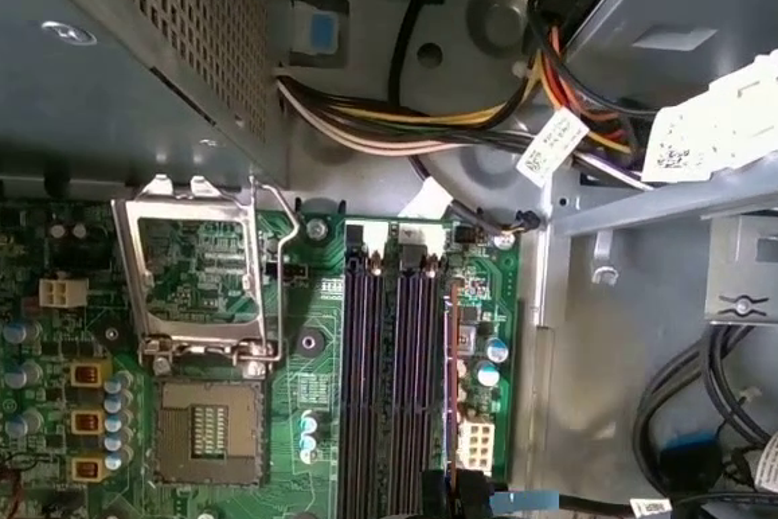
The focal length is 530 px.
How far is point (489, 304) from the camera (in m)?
0.208
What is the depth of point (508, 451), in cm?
22.2
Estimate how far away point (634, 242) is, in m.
0.225
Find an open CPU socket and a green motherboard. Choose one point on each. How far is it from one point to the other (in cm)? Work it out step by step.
Open CPU socket: at (208, 429), depth ≈ 20.6 cm
Green motherboard: at (316, 336), depth ≈ 20.5 cm
Gap in the image plane ≈ 5.6 cm
Depth gap = 20.6 - 20.5 = 0.1 cm
Distance = √(gap in the image plane² + depth gap²) = √(5.6² + 0.1²) = 5.6 cm
